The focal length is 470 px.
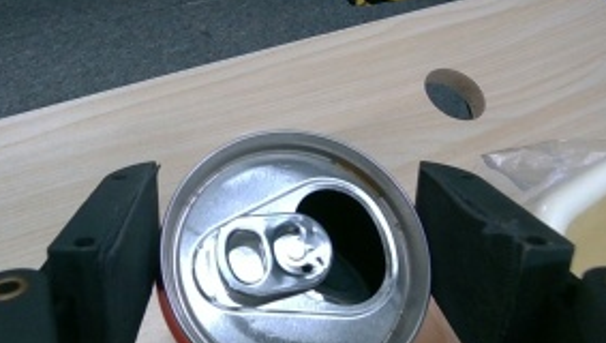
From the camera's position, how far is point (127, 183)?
0.087 metres

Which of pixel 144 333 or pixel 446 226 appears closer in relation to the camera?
pixel 446 226

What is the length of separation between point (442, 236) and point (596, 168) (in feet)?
0.240

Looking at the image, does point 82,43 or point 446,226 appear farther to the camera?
point 82,43

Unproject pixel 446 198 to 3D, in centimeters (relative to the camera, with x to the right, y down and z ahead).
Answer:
(2.7, 0.5, 9.3)

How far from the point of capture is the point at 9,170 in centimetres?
24.1

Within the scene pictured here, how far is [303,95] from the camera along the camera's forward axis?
324mm

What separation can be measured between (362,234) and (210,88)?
0.231 meters

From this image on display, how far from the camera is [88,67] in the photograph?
1035 millimetres

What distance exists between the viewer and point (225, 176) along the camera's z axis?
9.5 cm

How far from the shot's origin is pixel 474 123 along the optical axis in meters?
0.356

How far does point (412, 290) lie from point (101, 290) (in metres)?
0.058

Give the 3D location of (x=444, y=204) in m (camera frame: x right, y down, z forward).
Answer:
(0.027, 0.006, 0.094)

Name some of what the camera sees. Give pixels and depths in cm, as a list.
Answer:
- can (292, 262): 8.7 cm

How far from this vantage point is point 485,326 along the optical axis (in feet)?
0.268

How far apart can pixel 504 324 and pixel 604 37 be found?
1.553 ft

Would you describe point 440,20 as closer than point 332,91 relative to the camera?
No

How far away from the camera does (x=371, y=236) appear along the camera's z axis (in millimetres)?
97
